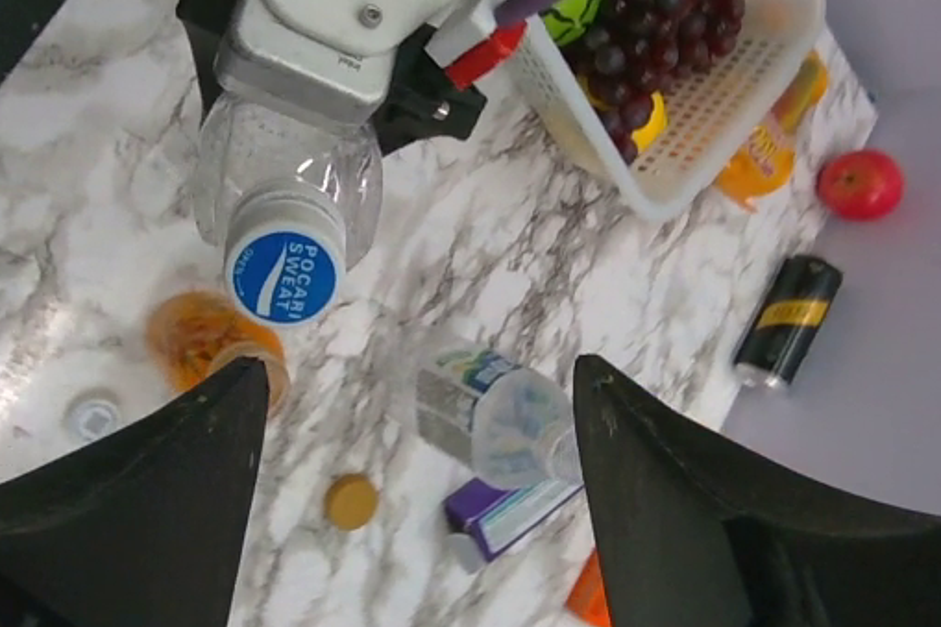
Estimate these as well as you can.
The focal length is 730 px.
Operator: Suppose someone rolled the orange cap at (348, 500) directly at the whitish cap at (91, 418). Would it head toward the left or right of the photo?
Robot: left
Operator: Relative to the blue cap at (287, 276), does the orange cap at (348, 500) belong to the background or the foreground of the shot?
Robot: the background
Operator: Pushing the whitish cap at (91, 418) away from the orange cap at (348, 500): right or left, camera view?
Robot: left
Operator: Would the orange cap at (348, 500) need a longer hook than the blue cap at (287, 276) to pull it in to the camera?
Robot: yes
